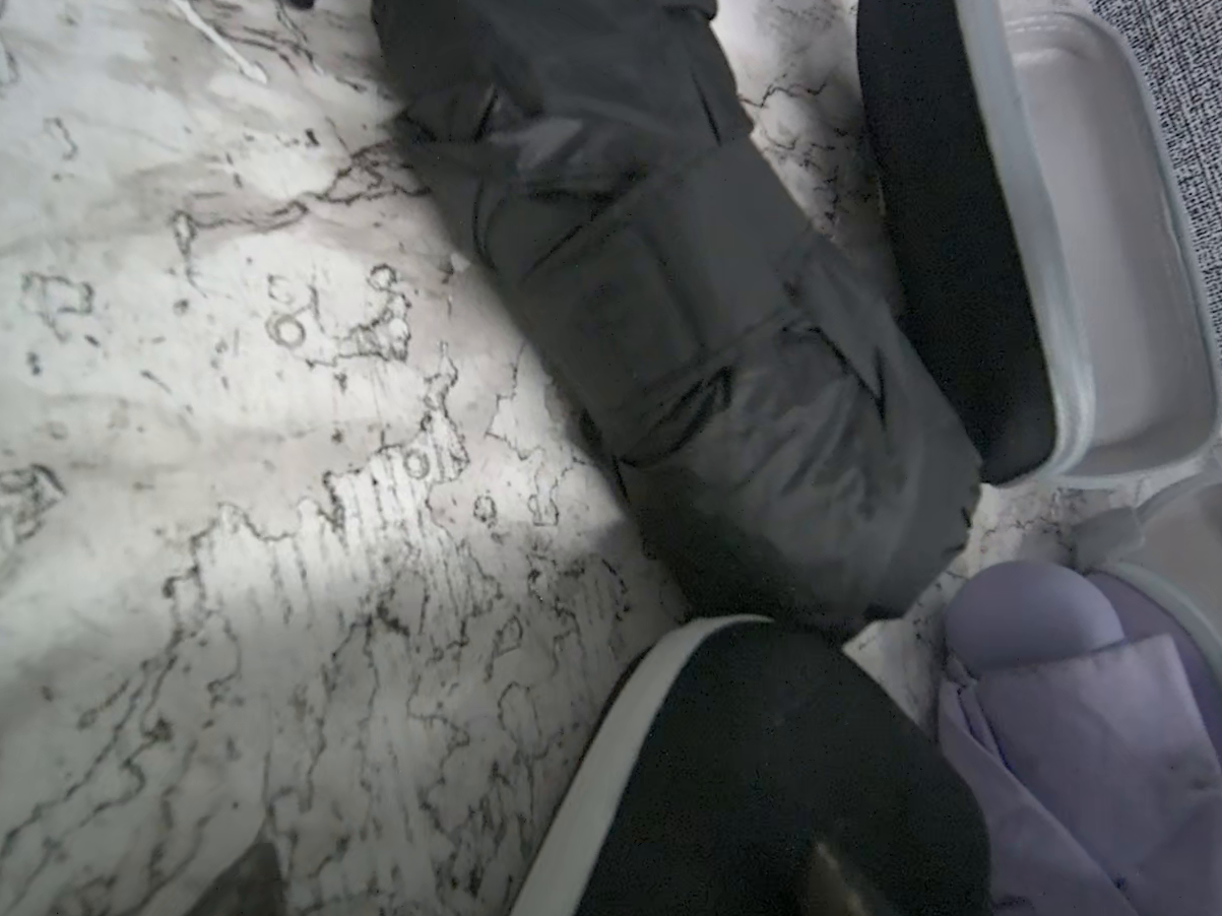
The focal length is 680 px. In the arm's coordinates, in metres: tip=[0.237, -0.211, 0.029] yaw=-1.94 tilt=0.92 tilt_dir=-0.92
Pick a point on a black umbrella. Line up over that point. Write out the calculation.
Black umbrella: pixel (789, 454)
Where the gripper would land: (523, 875)
Error right in the picture ≈ 0.040 m
Error up in the picture ≈ 0.058 m
Picture right, in the arm's axes = (cos(yaw), sin(yaw)) = (cos(-1.94), sin(-1.94)) = (-0.361, -0.933)
Picture up, in the arm's axes = (-sin(yaw), cos(yaw)) = (0.933, -0.361)
Move = error right × picture right + error up × picture up = 0.040 × (-0.361, -0.933) + 0.058 × (0.933, -0.361) = (0.040, -0.058) m
Goal = tip + move = (0.237, -0.211) + (0.040, -0.058) = (0.277, -0.269) m
Length of the move = √(0.040² + (-0.058)²) = 0.070 m
Lined up before moving (within 0.02 m)? 0.070 ≥ 0.02, so no
